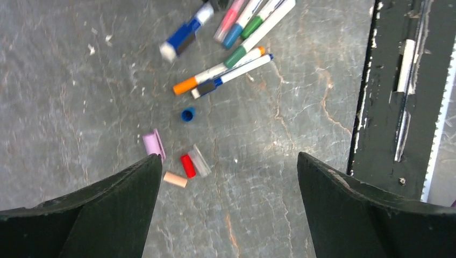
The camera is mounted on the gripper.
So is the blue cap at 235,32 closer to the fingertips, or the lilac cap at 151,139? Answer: The lilac cap
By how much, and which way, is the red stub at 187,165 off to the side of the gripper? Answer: Left by 5.5 cm
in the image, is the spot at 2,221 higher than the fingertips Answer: No
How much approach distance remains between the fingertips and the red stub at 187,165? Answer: 7.7 cm
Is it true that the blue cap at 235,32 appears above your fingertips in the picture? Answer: Yes
